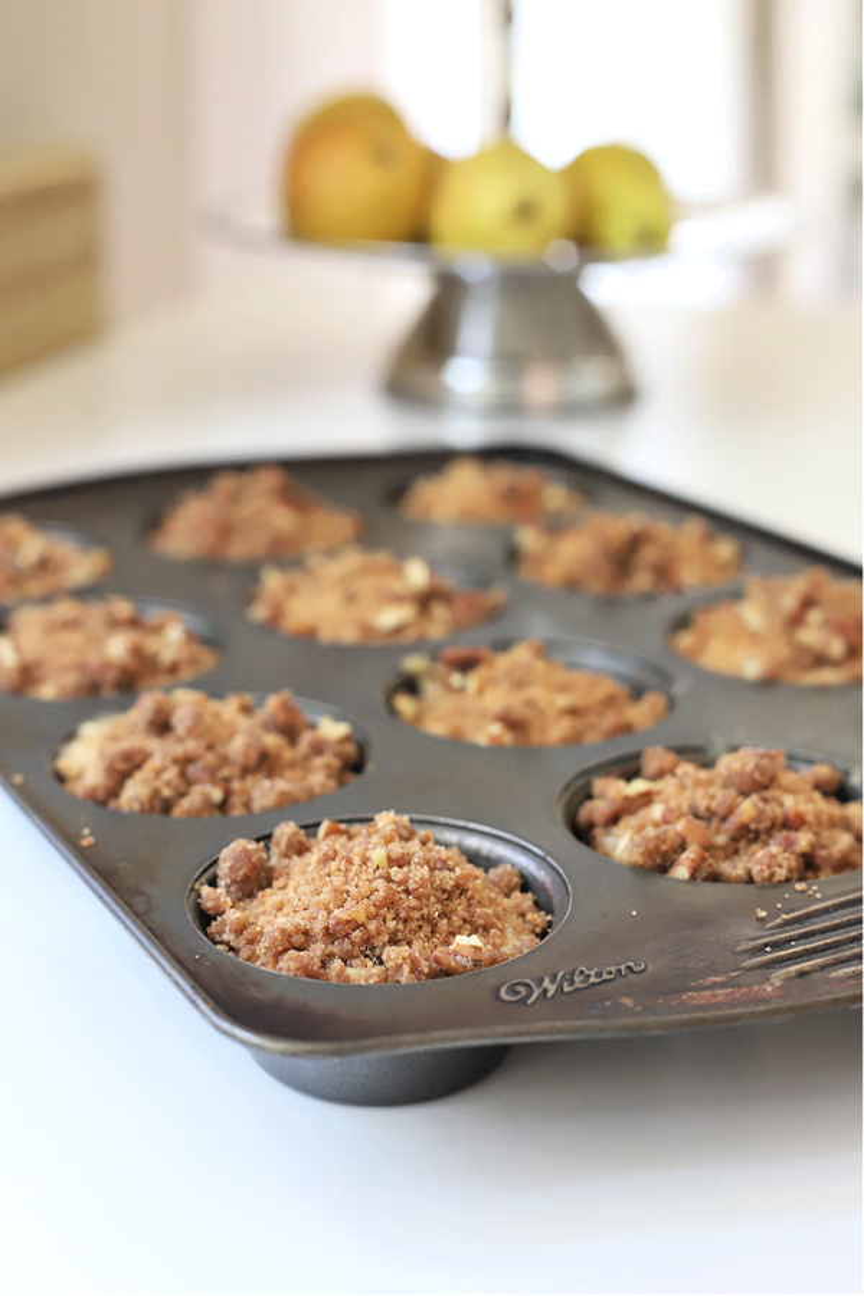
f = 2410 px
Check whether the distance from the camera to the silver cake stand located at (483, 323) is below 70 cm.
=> No.
